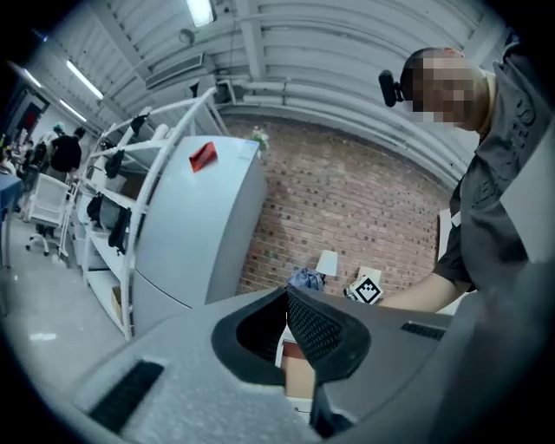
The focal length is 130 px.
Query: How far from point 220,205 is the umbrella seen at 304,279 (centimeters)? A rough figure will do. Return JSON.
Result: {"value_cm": 45}
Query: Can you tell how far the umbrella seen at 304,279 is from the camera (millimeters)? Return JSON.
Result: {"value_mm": 330}
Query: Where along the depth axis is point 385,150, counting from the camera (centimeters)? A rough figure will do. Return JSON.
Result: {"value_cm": 124}
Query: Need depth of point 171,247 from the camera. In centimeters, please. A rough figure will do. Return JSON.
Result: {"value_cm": 50}
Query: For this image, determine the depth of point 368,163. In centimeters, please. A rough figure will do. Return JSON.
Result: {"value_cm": 121}
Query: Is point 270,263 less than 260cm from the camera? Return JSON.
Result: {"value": true}
